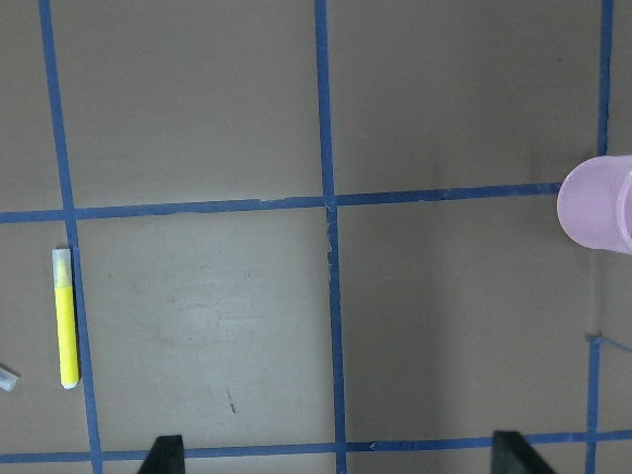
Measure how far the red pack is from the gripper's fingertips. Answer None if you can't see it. None
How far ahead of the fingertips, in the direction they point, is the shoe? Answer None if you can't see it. None
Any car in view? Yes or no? no
